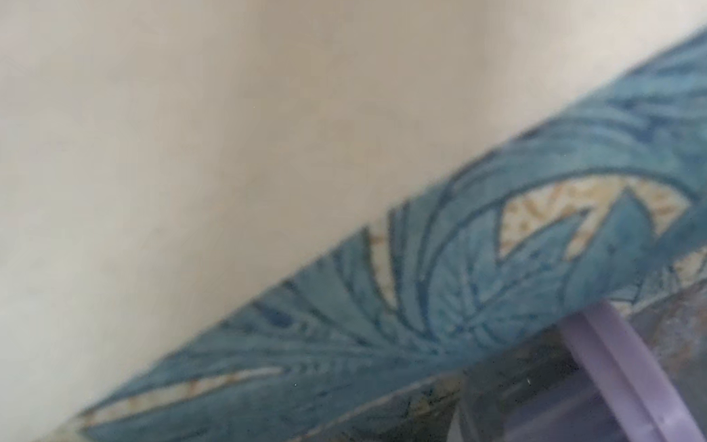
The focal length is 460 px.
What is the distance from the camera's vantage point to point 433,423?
119mm

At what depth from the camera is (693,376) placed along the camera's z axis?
0.314 feet

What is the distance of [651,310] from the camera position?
103 mm

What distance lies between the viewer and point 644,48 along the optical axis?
0.129ft

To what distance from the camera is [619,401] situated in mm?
68

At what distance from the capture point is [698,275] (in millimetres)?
99

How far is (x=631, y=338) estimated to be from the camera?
7.2cm
